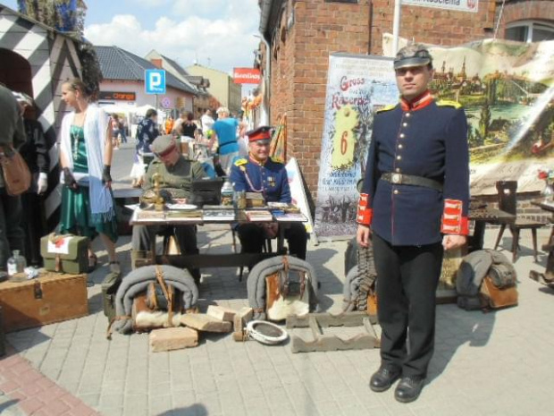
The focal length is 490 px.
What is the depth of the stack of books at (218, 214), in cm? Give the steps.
Edges: (202, 213), (235, 214)
Real size: about 25.9 cm
Size in the image = sqrt((235 - 202)^2 + (214 - 213)^2) = 33 px
Depth = focal length * real size / size in the image = 490 * 25.9 / 33 = 384.6 cm
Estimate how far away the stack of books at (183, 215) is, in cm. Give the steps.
Edges: (165, 215), (202, 215)
Real size: about 29.6 cm
Size in the image = 202 - 165 = 37 px
Depth = focal length * real size / size in the image = 490 * 29.6 / 37 = 392.0 cm
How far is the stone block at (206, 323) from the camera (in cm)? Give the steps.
Edges: (180, 318), (231, 328)
Real size: about 40.1 cm
Size in the image = sqrt((231 - 180)^2 + (328 - 318)^2) = 52 px
Depth = focal length * real size / size in the image = 490 * 40.1 / 52 = 377.9 cm
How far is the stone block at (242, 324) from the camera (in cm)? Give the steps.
Edges: (245, 307), (236, 341)
Real size: about 27.2 cm
Size in the image = sqrt((245 - 236)^2 + (341 - 307)^2) = 35 px
Depth = focal length * real size / size in the image = 490 * 27.2 / 35 = 380.8 cm
